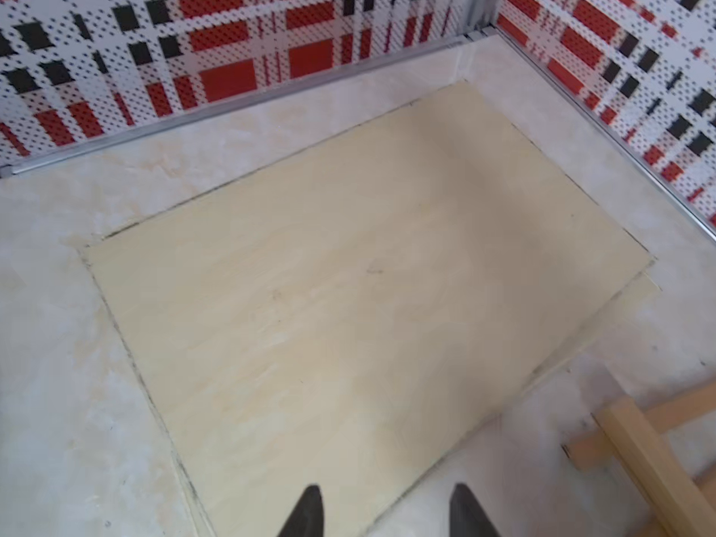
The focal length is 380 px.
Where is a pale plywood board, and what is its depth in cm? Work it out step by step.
Location: (339, 307)
Opposite edges: (166, 424), (605, 216)
Span in pixels = √((605 − 166)² + (424 − 216)²) = 486 px
Real span ≈ 46.4 cm
Distance = focal length × real span ÷ span in pixels = 380 × 46.4 ÷ 486 = 36.3 cm
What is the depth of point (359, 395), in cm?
29.8
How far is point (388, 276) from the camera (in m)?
0.351
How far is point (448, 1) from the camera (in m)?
0.581
